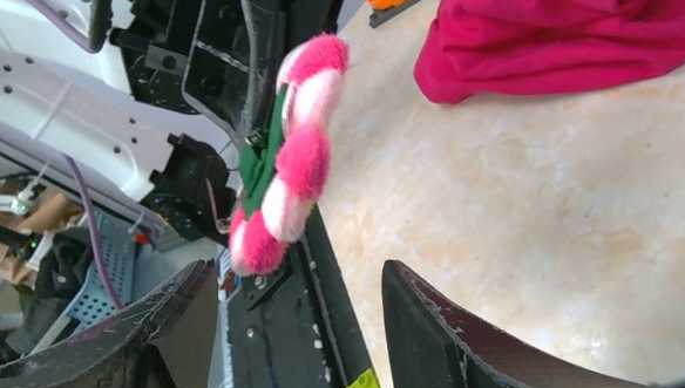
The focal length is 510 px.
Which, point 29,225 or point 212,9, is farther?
point 29,225

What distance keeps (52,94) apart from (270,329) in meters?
0.291

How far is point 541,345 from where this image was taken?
0.285 metres

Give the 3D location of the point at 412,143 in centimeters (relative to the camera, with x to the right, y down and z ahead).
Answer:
(6.3, -4.6, 47.0)

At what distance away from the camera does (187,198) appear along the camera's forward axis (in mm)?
492

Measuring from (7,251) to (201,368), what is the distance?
1616mm

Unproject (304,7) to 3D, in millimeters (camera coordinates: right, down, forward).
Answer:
(-15, -70, 190)

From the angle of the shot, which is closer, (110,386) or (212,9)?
(110,386)

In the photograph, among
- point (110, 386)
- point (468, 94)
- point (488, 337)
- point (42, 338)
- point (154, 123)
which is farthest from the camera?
point (42, 338)

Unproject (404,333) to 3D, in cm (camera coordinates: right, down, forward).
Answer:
(1.4, 3.2, 11.6)

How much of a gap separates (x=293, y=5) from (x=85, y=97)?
0.338 meters

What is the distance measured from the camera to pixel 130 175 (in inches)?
18.35

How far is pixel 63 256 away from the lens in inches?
30.88

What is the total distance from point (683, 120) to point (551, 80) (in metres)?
0.090

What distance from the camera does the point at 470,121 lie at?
1.394 ft

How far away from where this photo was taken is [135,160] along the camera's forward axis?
1.520 ft

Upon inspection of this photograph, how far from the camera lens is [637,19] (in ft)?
1.043

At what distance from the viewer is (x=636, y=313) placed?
0.848 ft

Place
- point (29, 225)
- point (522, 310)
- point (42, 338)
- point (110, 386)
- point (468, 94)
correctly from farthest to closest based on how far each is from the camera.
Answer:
point (29, 225) > point (42, 338) > point (468, 94) > point (522, 310) > point (110, 386)

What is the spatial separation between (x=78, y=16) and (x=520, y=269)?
328mm

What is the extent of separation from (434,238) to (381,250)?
0.056 m

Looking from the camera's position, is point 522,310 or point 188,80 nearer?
point 188,80

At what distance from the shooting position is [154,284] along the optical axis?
2.554 feet
